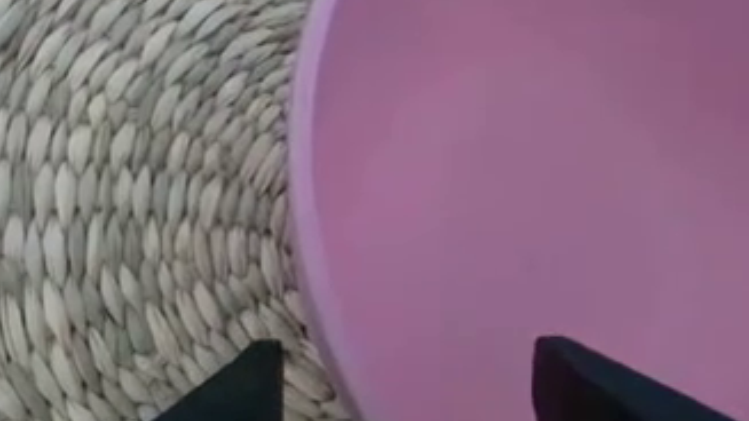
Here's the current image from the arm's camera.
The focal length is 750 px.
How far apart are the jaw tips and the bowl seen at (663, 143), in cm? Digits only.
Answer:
10.2
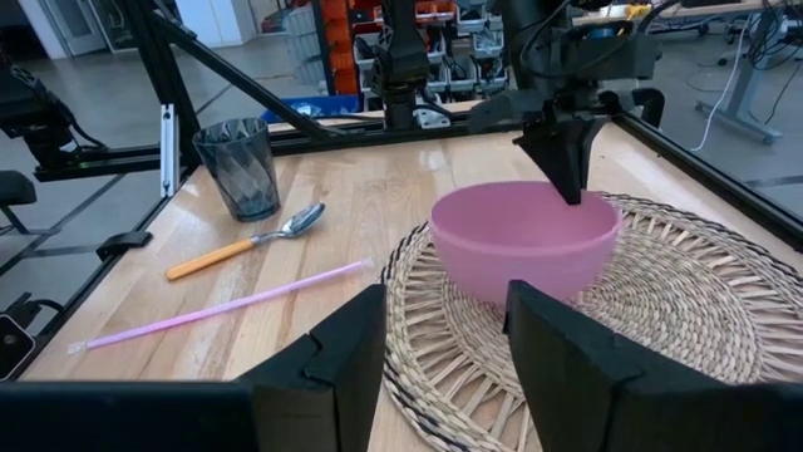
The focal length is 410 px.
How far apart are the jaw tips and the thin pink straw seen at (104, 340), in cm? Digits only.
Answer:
40.0
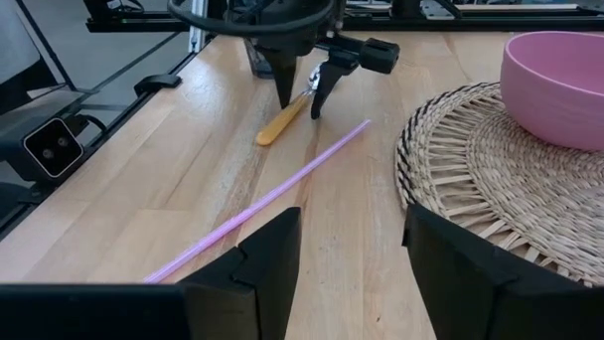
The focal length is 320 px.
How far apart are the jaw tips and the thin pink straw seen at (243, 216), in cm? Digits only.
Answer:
16.8
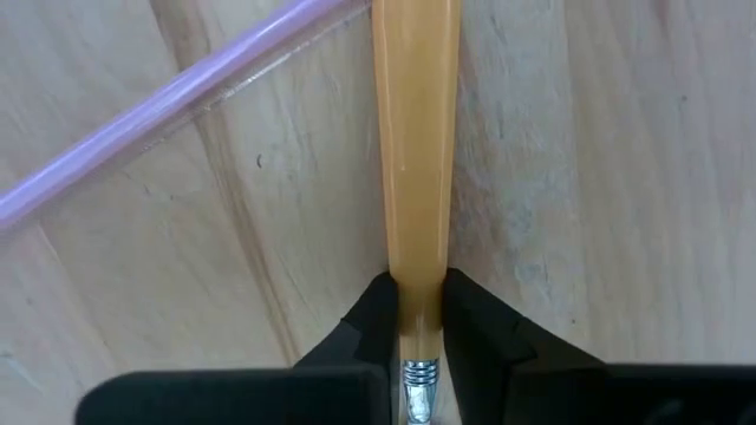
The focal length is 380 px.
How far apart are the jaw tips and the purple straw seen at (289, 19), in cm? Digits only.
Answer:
7.4
